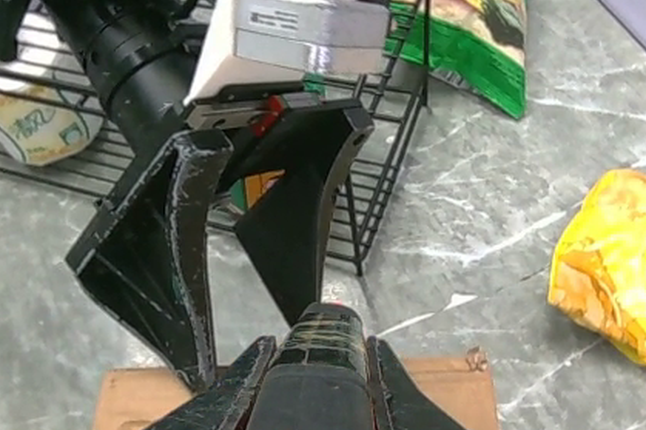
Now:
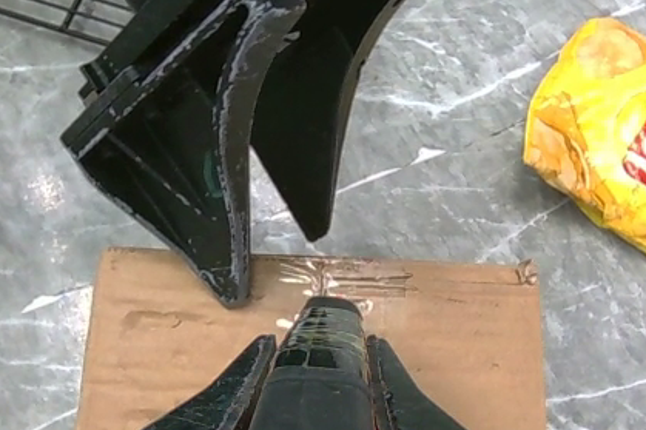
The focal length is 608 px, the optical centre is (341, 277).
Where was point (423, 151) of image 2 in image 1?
[455, 297]
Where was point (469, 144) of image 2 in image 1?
[500, 288]
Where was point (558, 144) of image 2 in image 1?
[584, 284]
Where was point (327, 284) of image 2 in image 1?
hidden
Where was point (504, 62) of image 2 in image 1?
[531, 213]
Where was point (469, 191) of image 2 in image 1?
[502, 333]
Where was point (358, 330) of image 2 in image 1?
moved
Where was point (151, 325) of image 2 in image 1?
out of view
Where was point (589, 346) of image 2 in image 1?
out of view
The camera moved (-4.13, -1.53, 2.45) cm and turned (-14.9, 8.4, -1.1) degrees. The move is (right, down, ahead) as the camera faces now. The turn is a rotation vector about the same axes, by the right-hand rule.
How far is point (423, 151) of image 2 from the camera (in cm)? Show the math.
Match in image 1: (455, 297)
Lens distortion: small
Corrected for the turn = (455, 297) rotated by (14.9, -8.4, 1.1) degrees = (367, 139)
Shift in x = 367 - 423 = -56 px
Pixels from centre = 367 - 341 = 26 px
Depth = (focal length * move right - pixels from centre * move ahead) / shift = (608 * (-4.13) - 26 * 2.45) / (-56) = (-2511.04 - 63.7) / (-56) = -2574.74 / (-56) = 46.0 cm
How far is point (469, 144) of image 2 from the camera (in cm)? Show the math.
Match in image 1: (500, 288)
Lens distortion: small
Corrected for the turn = (500, 288) rotated by (14.9, -8.4, 1.1) degrees = (412, 131)
Shift in x = 412 - 469 = -57 px
Pixels from centre = 412 - 341 = 71 px
Depth = (focal length * move right - pixels from centre * move ahead) / shift = (608 * (-4.13) - 71 * 2.45) / (-57) = (-2511.04 - 173.95) / (-57) = -2684.99 / (-57) = 47.1 cm
